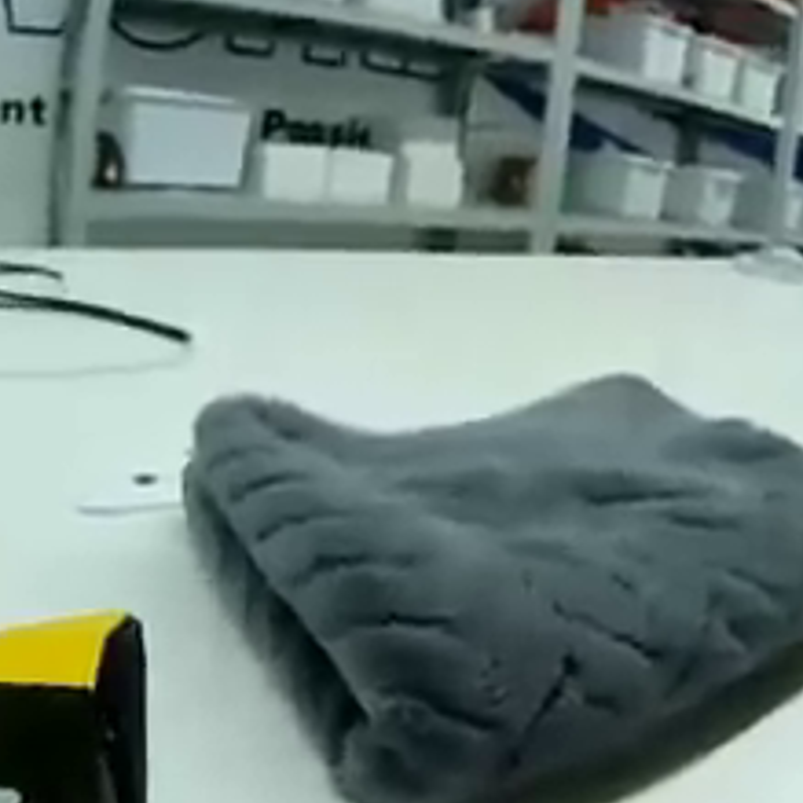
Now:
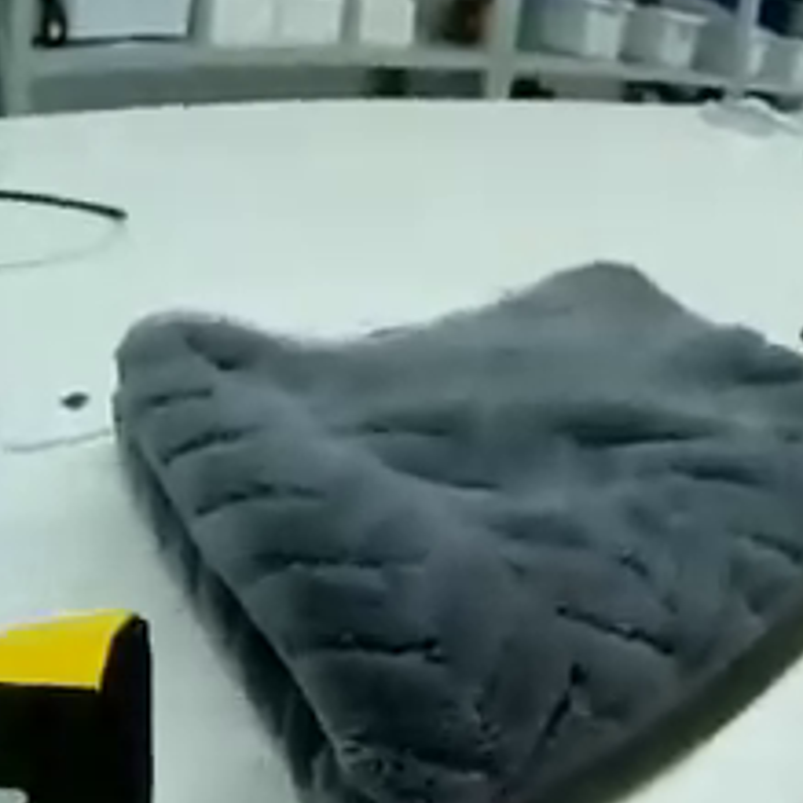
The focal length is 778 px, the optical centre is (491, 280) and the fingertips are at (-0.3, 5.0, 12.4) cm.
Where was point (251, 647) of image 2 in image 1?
[298, 652]
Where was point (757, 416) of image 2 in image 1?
[741, 482]
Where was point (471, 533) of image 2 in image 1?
[489, 547]
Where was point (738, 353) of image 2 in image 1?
[728, 437]
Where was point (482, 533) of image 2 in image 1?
[498, 549]
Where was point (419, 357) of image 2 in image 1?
[451, 441]
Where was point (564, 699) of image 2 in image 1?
[559, 682]
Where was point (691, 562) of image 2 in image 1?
[674, 586]
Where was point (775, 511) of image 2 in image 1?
[752, 552]
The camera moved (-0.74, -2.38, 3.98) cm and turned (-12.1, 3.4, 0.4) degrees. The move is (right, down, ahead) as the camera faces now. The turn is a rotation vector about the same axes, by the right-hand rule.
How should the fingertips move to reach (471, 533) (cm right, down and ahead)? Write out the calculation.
In image 1: (489, 547)
Lens distortion: small
Corrected for the turn = (489, 547) rotated by (12.1, -3.4, -0.4) degrees = (445, 374)
Parallax in y = 374 - 533 = -159 px
Pixels from centre = 374 - 280 = 94 px
Depth = (focal length × move down - pixels from centre × move ahead) / parallax = (778 × (-2.38) - 94 × 3.98) / (-159) = (-1851.64 - 374.12) / (-159) = -2225.76 / (-159) = 14.0 cm
Right of the camera ≈ -0.4 cm
Down from the camera ≈ 4.7 cm
Offset = (right, down, depth) - fingertips = (-0.4, 4.7, 14.0) - (-0.3, 5.0, 12.4) = (-0.1, -0.3, 1.6) cm
If I closed now, would that point be between the fingertips? no
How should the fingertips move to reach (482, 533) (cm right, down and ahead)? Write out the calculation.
In image 1: (498, 549)
Lens distortion: small
Corrected for the turn = (498, 549) rotated by (12.1, -3.4, -0.4) degrees = (454, 375)
Parallax in y = 375 - 533 = -158 px
Pixels from centre = 375 - 280 = 95 px
Depth = (focal length × move down - pixels from centre × move ahead) / parallax = (778 × (-2.38) - 95 × 3.98) / (-158) = (-1851.64 - 378.1) / (-158) = -2229.74 / (-158) = 14.1 cm
Right of the camera ≈ -0.2 cm
Down from the camera ≈ 4.8 cm
Offset = (right, down, depth) - fingertips = (-0.2, 4.8, 14.1) - (-0.3, 5.0, 12.4) = (0.1, -0.2, 1.7) cm
If I closed now, would that point be between the fingertips? no
